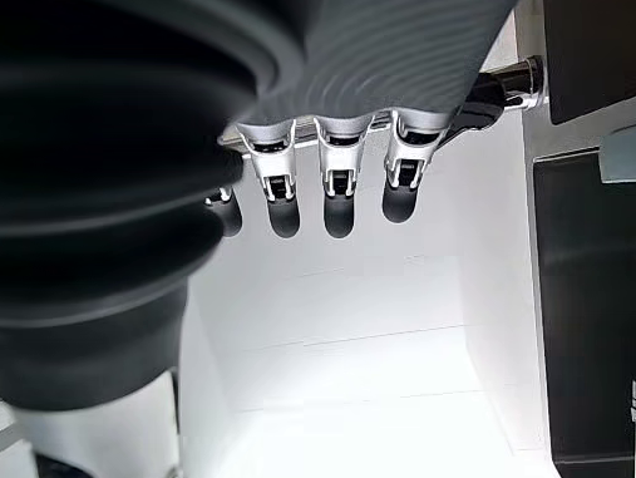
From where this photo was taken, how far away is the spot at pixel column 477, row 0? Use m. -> About 0.073 meters
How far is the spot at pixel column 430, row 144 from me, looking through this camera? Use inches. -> About 5.6 inches
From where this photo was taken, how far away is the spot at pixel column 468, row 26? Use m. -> About 0.078 meters
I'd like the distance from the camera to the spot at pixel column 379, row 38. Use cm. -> About 7.8 centimeters
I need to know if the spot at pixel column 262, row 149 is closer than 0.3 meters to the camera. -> Yep
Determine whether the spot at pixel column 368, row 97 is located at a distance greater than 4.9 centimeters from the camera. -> Yep
